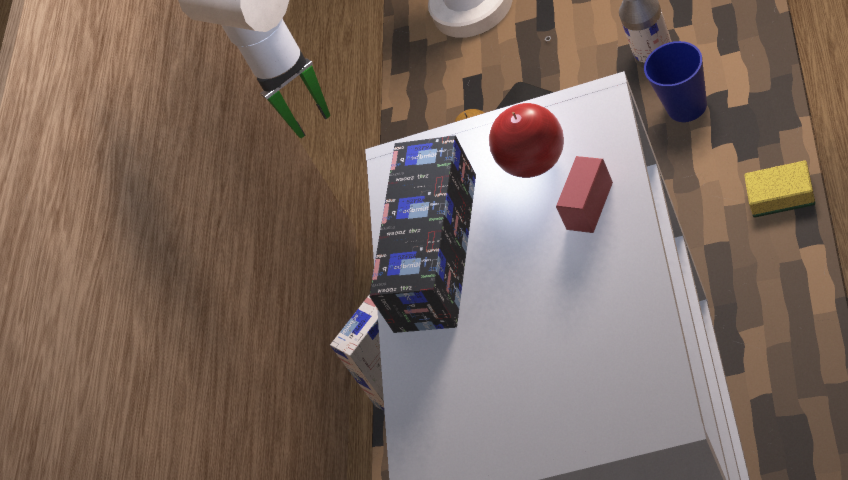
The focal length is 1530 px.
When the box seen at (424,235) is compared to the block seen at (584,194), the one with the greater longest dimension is the box.
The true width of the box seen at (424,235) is 0.3 feet.
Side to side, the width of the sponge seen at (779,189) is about 0.3 feet.
